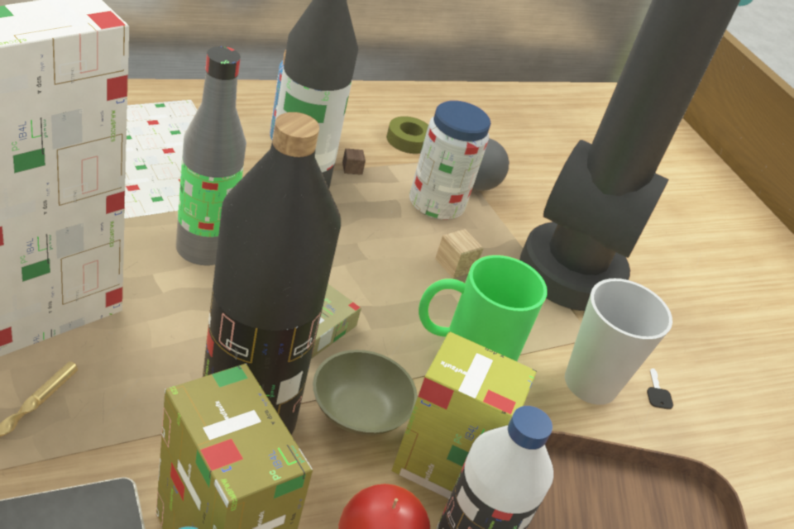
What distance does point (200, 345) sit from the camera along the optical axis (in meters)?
0.86

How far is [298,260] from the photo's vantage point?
638 millimetres

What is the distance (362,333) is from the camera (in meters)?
0.92

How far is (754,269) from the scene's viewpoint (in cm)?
115.6

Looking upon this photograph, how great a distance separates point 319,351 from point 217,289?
0.22 metres

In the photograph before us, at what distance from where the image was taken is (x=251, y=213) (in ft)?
2.06

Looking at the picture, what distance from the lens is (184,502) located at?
2.112 ft

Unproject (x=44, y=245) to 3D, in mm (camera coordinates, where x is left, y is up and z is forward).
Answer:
(294, 16, 753)

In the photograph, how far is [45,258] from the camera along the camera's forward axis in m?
0.76

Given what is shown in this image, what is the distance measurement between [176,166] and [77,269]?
0.29 meters

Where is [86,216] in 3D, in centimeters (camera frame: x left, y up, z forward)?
(26.3, 4.0, 76.5)

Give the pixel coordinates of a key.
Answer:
[658,394]

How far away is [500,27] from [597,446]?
2.501 feet

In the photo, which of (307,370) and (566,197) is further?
(566,197)

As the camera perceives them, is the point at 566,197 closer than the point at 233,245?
No

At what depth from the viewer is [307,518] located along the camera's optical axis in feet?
2.45

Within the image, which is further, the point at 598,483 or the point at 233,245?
the point at 598,483

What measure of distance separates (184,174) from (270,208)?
28.7 centimetres
